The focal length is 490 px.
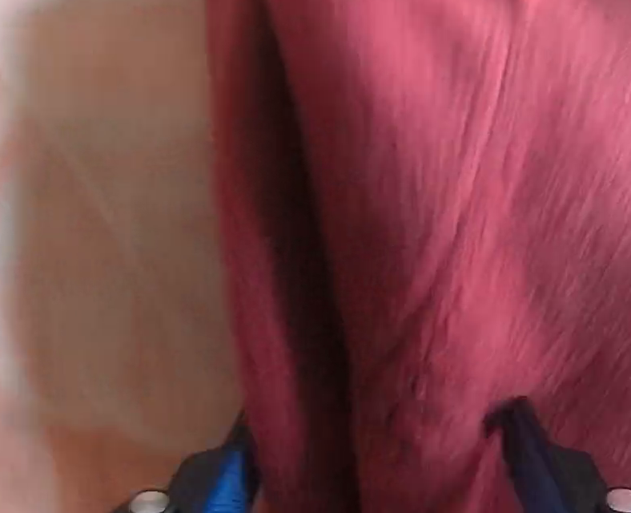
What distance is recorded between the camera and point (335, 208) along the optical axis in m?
0.105

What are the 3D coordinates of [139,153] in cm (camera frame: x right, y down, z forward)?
(-6.2, -3.6, 16.5)

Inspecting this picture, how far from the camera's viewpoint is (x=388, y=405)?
101mm

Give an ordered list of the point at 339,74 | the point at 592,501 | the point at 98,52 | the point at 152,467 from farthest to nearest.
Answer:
the point at 98,52
the point at 152,467
the point at 339,74
the point at 592,501

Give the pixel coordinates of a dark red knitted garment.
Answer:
(507, 181)

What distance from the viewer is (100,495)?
140 millimetres

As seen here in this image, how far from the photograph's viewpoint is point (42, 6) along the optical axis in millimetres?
170

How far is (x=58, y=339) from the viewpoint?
148 mm

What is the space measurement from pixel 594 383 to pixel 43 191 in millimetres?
190

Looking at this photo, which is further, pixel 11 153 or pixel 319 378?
pixel 11 153

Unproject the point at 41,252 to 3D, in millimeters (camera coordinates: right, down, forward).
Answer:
(-95, -2, 152)

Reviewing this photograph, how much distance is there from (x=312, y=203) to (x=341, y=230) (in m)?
0.010

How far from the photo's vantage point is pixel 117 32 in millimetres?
172

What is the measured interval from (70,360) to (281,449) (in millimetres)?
86

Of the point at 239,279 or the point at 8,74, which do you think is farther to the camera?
the point at 8,74

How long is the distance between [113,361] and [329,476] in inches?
3.26

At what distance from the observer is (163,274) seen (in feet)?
0.519

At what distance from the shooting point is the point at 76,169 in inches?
6.29
